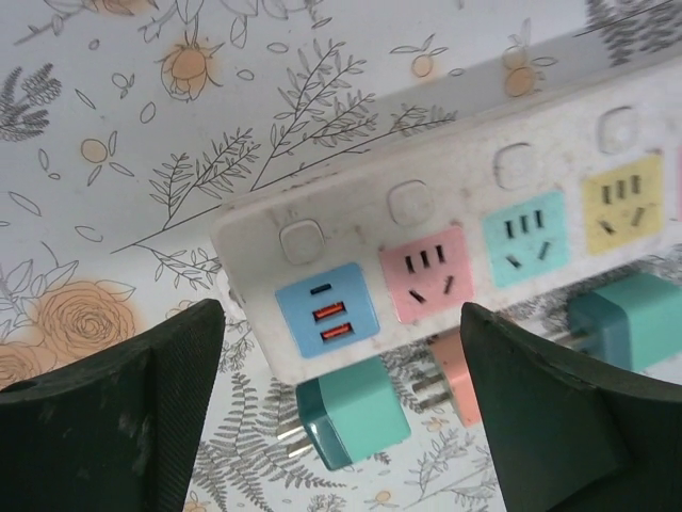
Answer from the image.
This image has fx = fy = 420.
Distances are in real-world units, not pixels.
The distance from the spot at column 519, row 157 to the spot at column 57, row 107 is 17.2 cm.
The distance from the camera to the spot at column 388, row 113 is 17.1 cm.
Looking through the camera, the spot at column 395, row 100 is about 17.0 cm away.
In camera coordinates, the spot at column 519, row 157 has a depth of 15.4 cm.
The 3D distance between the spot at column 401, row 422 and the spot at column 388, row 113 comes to 14.0 cm.
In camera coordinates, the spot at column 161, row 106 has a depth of 15.8 cm.
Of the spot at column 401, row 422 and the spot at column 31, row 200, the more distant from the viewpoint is the spot at column 401, row 422.
